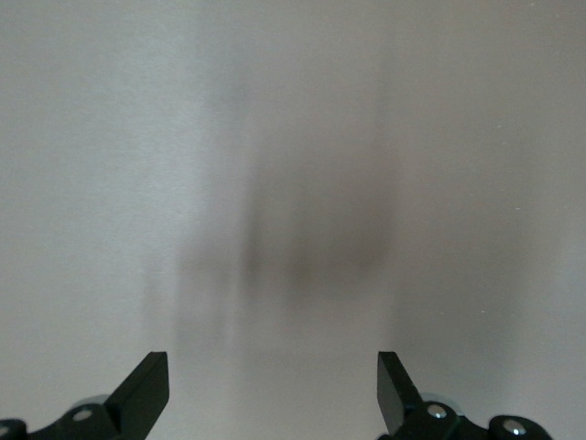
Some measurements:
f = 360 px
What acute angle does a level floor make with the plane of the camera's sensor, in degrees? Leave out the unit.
10
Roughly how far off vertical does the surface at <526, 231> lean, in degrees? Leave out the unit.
90
